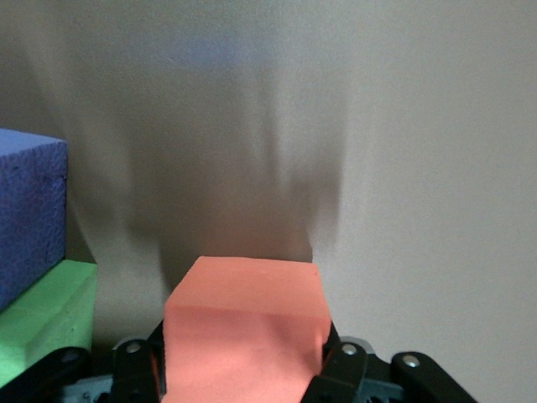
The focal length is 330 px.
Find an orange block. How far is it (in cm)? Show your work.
Pixel: (247, 321)
Edge pixels: (163, 329), (329, 331)
Size in the image = sqrt((329 - 163)^2 + (331 - 329)^2) = 166 px
True size ≈ 6.0 cm
Depth = focal length * true size / size in the image = 330 * 6.0 / 166 = 11.9 cm
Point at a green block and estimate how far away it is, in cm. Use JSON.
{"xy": [51, 316], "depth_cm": 12.6}
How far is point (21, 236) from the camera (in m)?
0.122
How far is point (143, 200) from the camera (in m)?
0.157
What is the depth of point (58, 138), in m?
0.143
